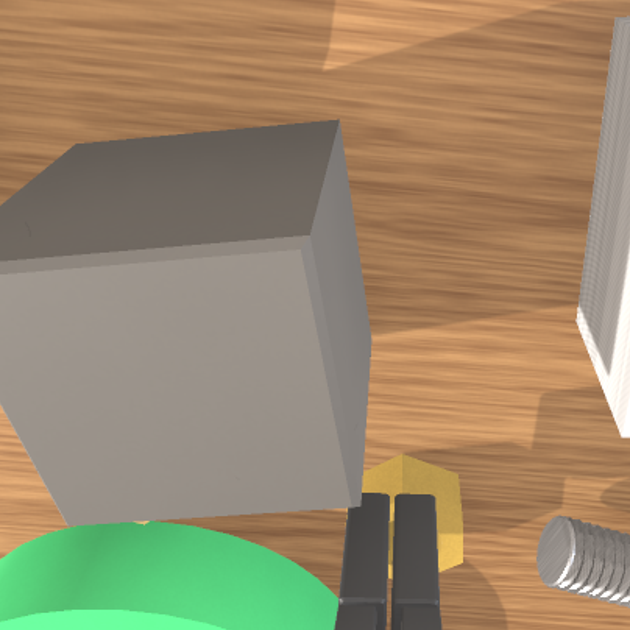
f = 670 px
1. Compute the lateral displacement of the roll of tape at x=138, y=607 from the center of the fingertips.
a: 5.6 cm right b: 5.6 cm left
b
2. Left or right: which way must the jaws travel to line up with the cube at x=176, y=323?
a: right b: left
b
3. how far ahead along the gripper direction is point x=200, y=541
Measure in cm.
1.8 cm
4. Compute the lateral displacement of point x=200, y=541 from the center of the fingertips.
a: 4.8 cm right b: 4.8 cm left
b
